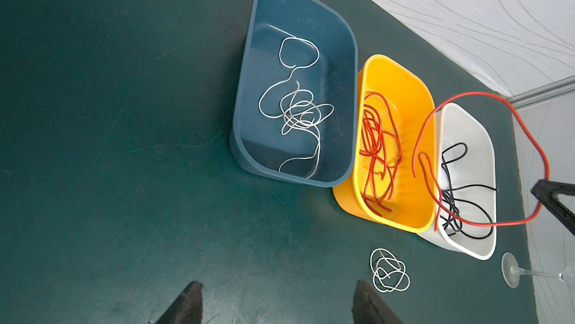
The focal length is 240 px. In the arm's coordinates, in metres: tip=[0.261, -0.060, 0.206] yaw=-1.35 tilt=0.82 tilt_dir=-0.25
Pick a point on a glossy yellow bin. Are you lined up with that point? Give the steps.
Glossy yellow bin: at (384, 78)
Going straight down, the gripper lands at: (203, 251)
Error right in the picture ≈ 0.276 m
Error up in the picture ≈ 0.254 m
Picture right, in the arm's axes = (cos(yaw), sin(yaw)) = (cos(-1.35), sin(-1.35)) = (0.219, -0.976)
Picture up, in the arm's axes = (-sin(yaw), cos(yaw)) = (0.976, 0.219)
Move = error right · picture right + error up · picture up = 0.276 · (0.219, -0.976) + 0.254 · (0.976, 0.219) = (0.308, -0.214) m
New position = tip + move = (0.261, -0.060) + (0.308, -0.214) = (0.569, -0.274) m
Length of the move = √(0.308² + (-0.214)²) = 0.375 m
Lined up (within 0.02 m)? 0.375 ≥ 0.02, so no
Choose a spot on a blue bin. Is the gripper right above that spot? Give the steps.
Blue bin: at (286, 13)
Going straight down, the gripper lands at: (203, 251)
Error right in the picture ≈ 0.091 m
Error up in the picture ≈ 0.304 m
Picture right, in the arm's axes = (cos(yaw), sin(yaw)) = (cos(-1.35), sin(-1.35)) = (0.219, -0.976)
Picture up, in the arm's axes = (-sin(yaw), cos(yaw)) = (0.976, 0.219)
Move = error right · picture right + error up · picture up = 0.091 · (0.219, -0.976) + 0.304 · (0.976, 0.219) = (0.317, -0.022) m
New position = tip + move = (0.261, -0.060) + (0.317, -0.022) = (0.578, -0.082) m
Length of the move = √(0.317² + (-0.022)²) = 0.318 m
Lined up (within 0.02 m)? 0.318 ≥ 0.02, so no
